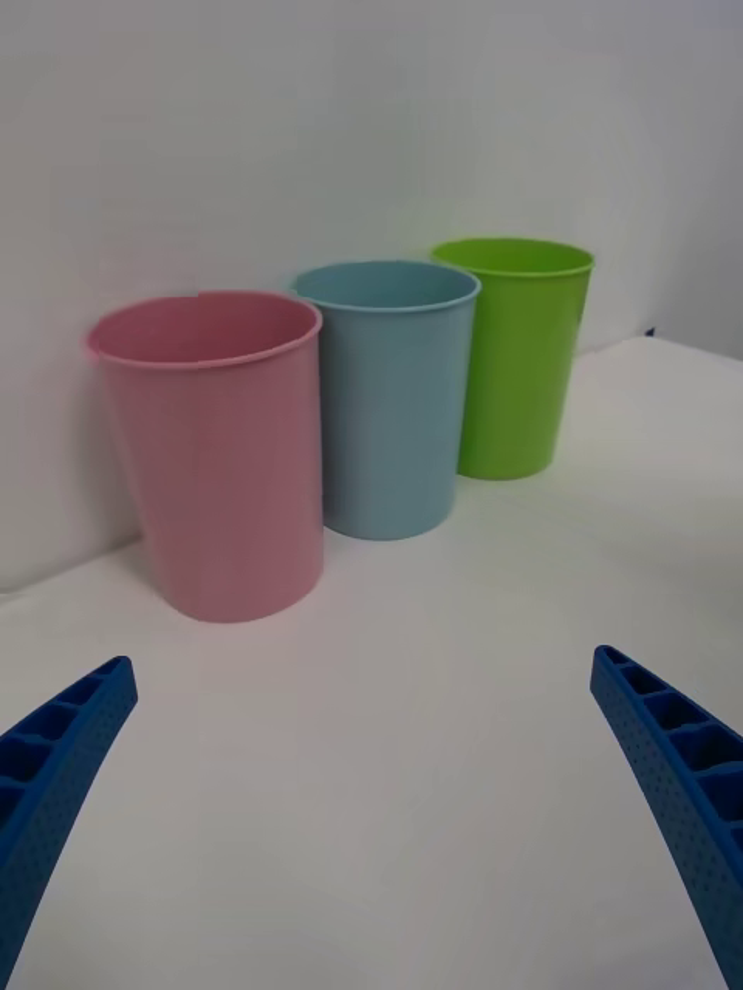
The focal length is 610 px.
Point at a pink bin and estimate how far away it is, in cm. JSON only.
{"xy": [215, 457], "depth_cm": 40.7}
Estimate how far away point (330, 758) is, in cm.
39.0
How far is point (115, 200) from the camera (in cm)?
44.3
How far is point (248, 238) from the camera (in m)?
0.521
